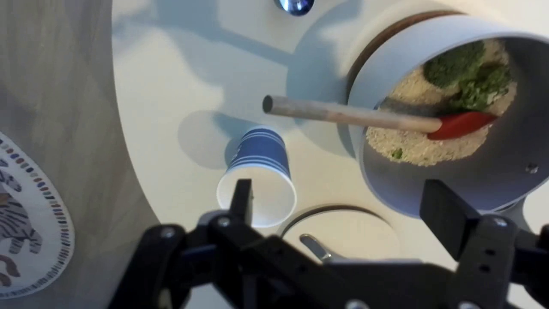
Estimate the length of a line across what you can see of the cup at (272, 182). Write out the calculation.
Actual span ≈ 8.1 cm
Endpoints: (231, 161), (296, 195)
Apparent span = √((296 − 231)² + (195 − 161)²) = 73 px
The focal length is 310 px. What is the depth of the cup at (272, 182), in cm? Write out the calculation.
Depth = focal length × actual span / apparent span = 310 × 8.1 / 73 = 34.4 cm
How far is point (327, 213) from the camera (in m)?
0.505
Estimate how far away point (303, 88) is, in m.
0.393
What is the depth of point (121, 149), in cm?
138.6
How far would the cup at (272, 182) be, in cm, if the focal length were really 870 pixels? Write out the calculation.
Depth = focal length × actual span / apparent span = 870 × 8.1 / 73 = 96.5 cm
